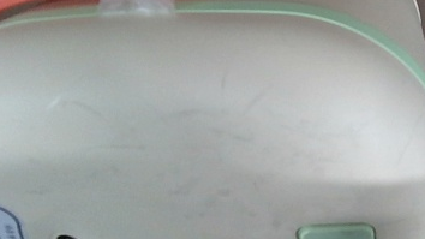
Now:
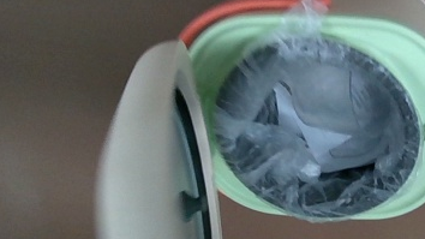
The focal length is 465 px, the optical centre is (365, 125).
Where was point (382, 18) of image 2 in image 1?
[293, 4]
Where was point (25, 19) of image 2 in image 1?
out of view
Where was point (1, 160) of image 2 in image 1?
out of view
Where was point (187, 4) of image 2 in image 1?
out of view
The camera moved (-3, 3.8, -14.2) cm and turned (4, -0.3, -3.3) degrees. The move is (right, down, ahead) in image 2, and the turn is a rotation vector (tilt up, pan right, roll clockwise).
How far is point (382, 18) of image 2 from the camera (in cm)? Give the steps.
In image 1: (293, 4)
Lens distortion: small
With the camera's turn undone = (293, 4) rotated by (-4, 0.3, 3.3) degrees = (303, 34)
Disparity in x = 303 - 382 = -79 px
Pixels from centre = 303 - 365 = -62 px
Depth = (focal length * move right - pixels from centre * move ahead) / disparity = (465 * (-3) - (-62) * (-14.2)) / (-79) = (-1395 - 880.4) / (-79) = -2275.4 / (-79) = 28.8 cm
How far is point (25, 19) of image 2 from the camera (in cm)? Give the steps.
In image 1: out of view, so can't triangulate
Depth by eye ~ 47.9 cm
